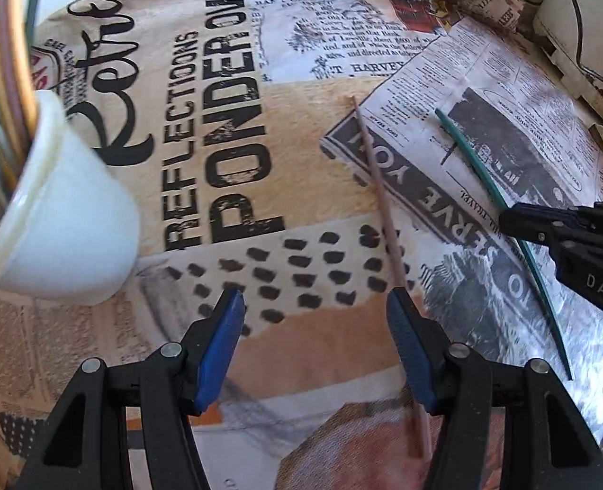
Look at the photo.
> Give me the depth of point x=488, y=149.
17.6 cm
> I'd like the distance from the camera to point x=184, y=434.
5.2 cm
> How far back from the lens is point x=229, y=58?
19.4 cm
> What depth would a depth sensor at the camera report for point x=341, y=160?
16.9 cm
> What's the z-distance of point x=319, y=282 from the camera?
15.0 cm
